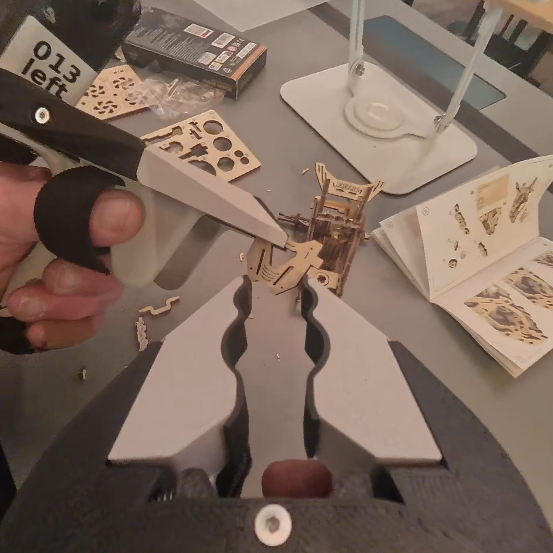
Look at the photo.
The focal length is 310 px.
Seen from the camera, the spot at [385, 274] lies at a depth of 0.297 meters.
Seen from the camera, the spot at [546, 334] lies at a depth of 0.253 meters.
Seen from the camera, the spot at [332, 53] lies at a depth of 0.501 meters.
